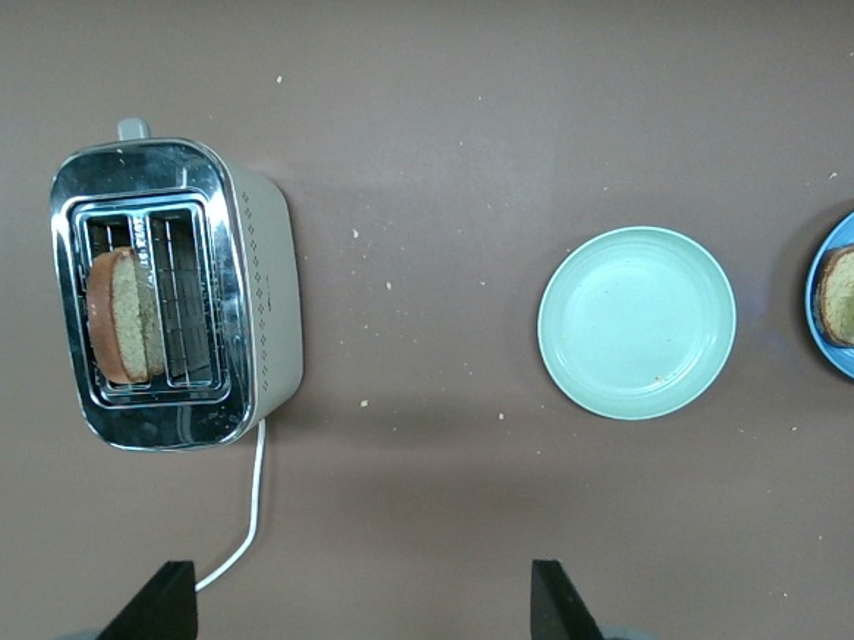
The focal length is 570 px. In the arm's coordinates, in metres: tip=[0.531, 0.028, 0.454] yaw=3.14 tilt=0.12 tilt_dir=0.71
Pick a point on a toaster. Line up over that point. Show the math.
Toaster: pixel (261, 300)
Spot straight below the gripper: (431, 343)
Gap right in the picture ≈ -0.136 m
Gap up in the picture ≈ 0.059 m
Picture right, in the arm's axes = (cos(yaw), sin(yaw)) = (cos(3.14), sin(3.14)) = (-1.000, 0.002)
Picture up, in the arm's axes = (-sin(yaw), cos(yaw)) = (-0.002, -1.000)
Move = gap right × picture right + gap up × picture up = -0.136 × (-1.000, 0.002) + 0.059 × (-0.002, -1.000) = (0.136, -0.059) m
New position = tip + move = (0.531, 0.028) + (0.136, -0.059) = (0.667, -0.031) m
Length of the move = √(0.136² + (-0.059)²) = 0.148 m
Lined up already (within 0.02 m)? 0.148 ≥ 0.02, so no
